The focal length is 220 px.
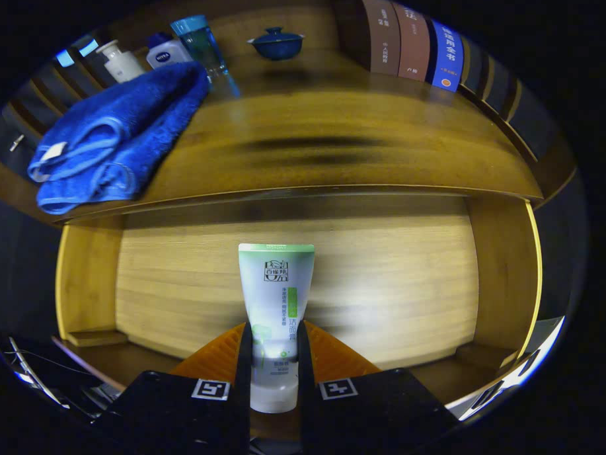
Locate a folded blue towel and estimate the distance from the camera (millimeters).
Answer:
(113, 139), 91 millimeters

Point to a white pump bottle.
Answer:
(121, 62)

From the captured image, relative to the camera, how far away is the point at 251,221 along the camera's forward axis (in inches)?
9.42

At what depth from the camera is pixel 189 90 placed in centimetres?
14.4

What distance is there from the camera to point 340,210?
0.24 m

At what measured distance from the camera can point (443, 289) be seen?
206 millimetres

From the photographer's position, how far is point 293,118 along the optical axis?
14.2 centimetres

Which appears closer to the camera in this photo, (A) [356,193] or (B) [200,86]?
(A) [356,193]

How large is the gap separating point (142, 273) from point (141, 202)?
168mm

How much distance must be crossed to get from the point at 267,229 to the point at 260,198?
0.393 feet

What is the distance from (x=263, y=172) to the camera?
122 millimetres

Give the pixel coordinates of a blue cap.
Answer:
(158, 38)

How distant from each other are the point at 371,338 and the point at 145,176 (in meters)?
0.27

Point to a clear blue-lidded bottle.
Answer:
[202,47]

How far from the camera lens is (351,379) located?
0.06 m

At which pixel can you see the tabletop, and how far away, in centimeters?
[350,145], 12.8 centimeters

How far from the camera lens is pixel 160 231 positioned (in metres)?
0.24

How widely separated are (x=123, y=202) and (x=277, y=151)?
122 millimetres

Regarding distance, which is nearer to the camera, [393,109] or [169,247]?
[393,109]

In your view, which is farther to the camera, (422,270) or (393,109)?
(422,270)

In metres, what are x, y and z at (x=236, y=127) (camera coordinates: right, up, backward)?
(-0.047, 0.087, -0.142)

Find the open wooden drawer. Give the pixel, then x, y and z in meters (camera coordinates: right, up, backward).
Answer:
(386, 276), at (0.091, -0.058, -0.215)

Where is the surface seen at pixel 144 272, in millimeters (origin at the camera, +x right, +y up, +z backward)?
(-207, -66, -223)
